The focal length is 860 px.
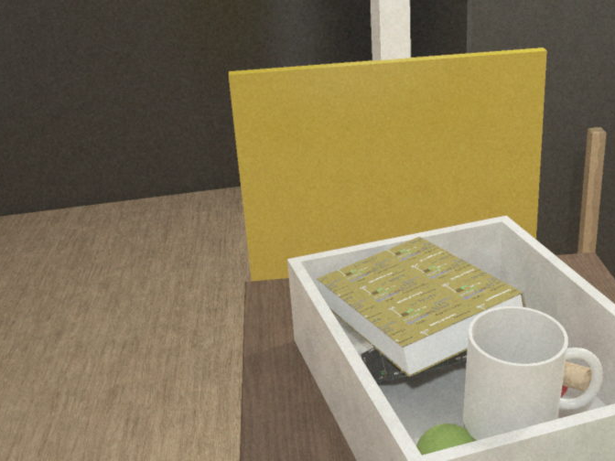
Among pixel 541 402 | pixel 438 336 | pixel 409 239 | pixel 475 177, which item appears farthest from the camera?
pixel 475 177

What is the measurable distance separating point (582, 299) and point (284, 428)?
14.30 inches

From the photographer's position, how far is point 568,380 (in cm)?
86.4

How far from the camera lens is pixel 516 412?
783 mm

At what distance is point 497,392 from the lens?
779 mm

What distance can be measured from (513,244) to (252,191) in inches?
23.01

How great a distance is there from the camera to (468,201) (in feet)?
5.17

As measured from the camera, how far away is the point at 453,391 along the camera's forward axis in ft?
3.26

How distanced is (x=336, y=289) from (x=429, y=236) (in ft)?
0.56

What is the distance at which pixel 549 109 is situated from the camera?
8.555ft

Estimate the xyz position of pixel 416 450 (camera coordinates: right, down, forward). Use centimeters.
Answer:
(9.4, 18.9, 73.5)

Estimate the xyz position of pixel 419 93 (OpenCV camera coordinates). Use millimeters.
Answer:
(193, -236, 1479)

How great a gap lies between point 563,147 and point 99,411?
1616 mm

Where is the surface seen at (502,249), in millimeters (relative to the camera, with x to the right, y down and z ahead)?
(257, 25, 1128)

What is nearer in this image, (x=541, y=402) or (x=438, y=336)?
(x=541, y=402)

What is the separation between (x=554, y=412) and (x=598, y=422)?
0.05 meters

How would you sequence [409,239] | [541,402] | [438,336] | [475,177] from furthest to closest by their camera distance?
[475,177] > [409,239] > [438,336] > [541,402]

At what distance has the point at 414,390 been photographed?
100.0 cm

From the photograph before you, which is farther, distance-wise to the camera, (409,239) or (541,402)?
(409,239)

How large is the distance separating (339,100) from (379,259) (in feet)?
1.68

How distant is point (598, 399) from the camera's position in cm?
96.1

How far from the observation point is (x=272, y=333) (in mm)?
1134
